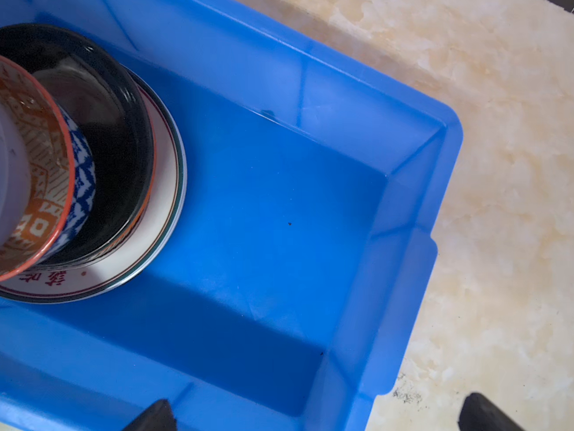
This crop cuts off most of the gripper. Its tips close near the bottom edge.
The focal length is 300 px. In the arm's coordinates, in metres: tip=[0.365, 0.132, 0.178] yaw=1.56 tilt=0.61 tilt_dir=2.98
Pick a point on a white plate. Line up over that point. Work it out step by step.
White plate: at (162, 210)
Where the gripper would land: (296, 333)
Gap right in the picture ≈ -0.104 m
Gap up in the picture ≈ 0.091 m
Picture right, in the arm's axes = (cos(yaw), sin(yaw)) = (cos(1.56), sin(1.56)) = (0.011, 1.000)
Picture up, in the arm's axes = (-sin(yaw), cos(yaw)) = (-1.000, 0.011)
Move = gap right × picture right + gap up × picture up = -0.104 × (0.011, 1.000) + 0.091 × (-1.000, 0.011) = (-0.092, -0.103) m
Goal = tip + move = (0.365, 0.132) + (-0.092, -0.103) = (0.273, 0.029) m
Distance to move = √((-0.092)² + (-0.103)²) = 0.138 m
Already lined up (within 0.02 m)? 0.138 ≥ 0.02, so no
